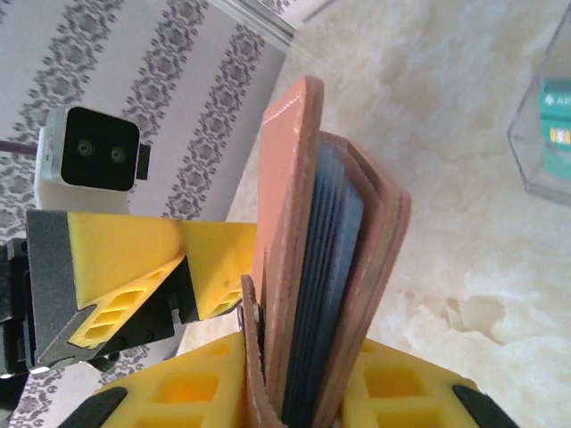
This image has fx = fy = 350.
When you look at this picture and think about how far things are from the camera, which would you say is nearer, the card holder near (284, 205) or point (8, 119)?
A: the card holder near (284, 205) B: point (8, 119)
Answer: A: the card holder near (284, 205)
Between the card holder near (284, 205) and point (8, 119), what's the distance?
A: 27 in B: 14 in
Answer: A: 27 in
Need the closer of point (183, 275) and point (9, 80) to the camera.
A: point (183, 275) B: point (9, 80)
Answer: A: point (183, 275)
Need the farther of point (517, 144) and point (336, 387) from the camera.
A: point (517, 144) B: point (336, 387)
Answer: A: point (517, 144)
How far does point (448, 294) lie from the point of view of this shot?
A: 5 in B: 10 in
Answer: B: 10 in
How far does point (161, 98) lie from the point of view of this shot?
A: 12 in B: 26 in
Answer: B: 26 in
